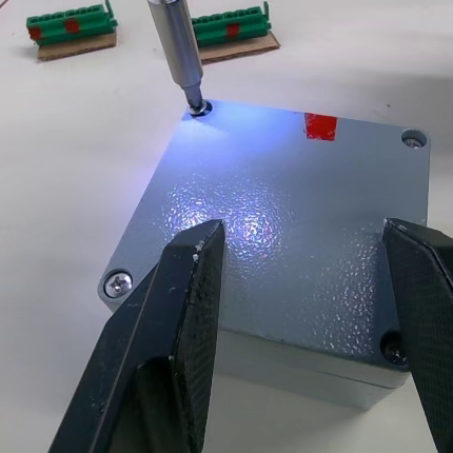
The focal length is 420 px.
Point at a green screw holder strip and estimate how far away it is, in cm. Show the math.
Location: (244, 23)
Edges: (229, 11), (236, 40)
Size in pixels = √((236 - 229)² + (40 - 11)²) = 30 px
Actual size ≈ 1.6 cm
Distance = focal length × actual size / size in pixels = 420 × 1.6 / 30 = 22.4 cm
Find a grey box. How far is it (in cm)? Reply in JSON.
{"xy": [302, 202], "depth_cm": 11.0}
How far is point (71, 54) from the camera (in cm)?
24.5
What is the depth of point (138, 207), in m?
0.113
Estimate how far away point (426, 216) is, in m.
0.106
